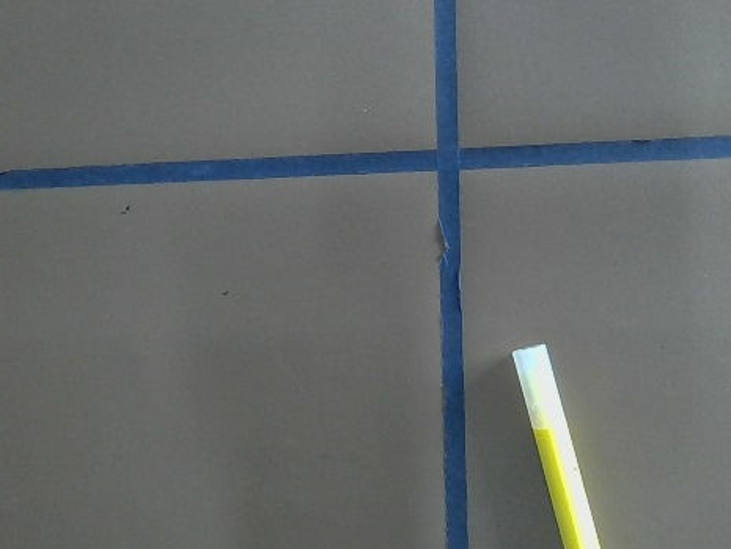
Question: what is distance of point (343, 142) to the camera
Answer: about 35.0 centimetres

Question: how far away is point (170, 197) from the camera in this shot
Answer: about 36.4 centimetres

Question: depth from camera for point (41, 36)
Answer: about 37.7 centimetres

